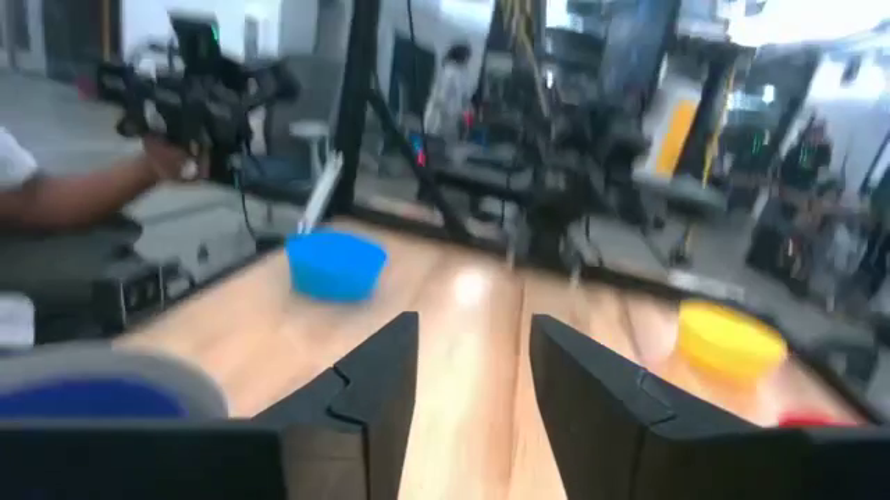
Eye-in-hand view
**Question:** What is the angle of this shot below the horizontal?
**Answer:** 20 deg.

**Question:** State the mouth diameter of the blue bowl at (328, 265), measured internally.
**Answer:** 10.4 centimeters.

